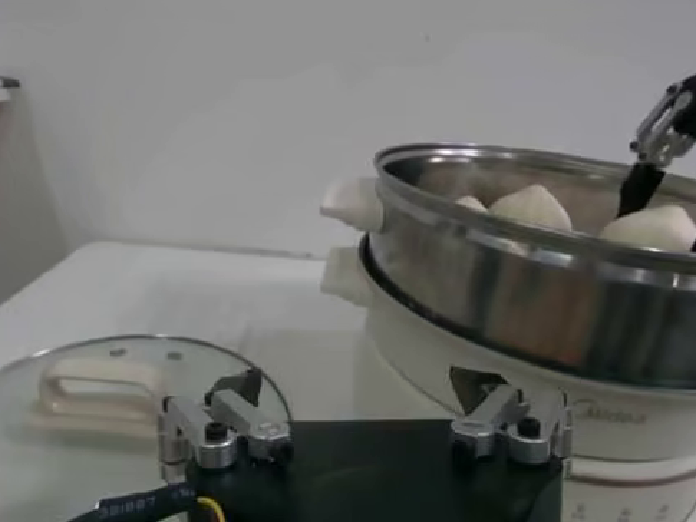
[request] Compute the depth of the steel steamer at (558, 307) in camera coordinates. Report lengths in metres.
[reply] 0.238 metres
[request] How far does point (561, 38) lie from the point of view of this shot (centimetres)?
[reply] 60.5 centimetres
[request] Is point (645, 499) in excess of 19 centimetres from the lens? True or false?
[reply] true
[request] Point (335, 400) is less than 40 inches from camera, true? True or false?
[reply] true
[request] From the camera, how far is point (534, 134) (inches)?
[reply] 25.6 inches
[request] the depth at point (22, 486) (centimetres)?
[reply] 31.1 centimetres
